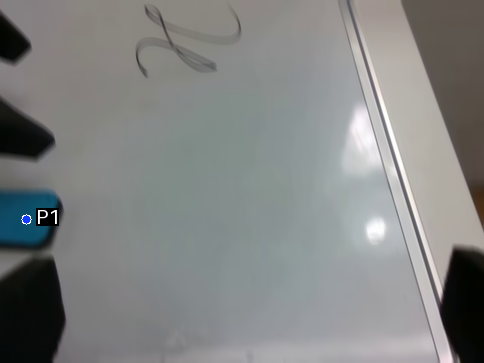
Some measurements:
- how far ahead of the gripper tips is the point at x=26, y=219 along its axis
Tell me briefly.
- 274 millimeters or so.
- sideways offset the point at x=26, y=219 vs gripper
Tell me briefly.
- 187 millimeters left.
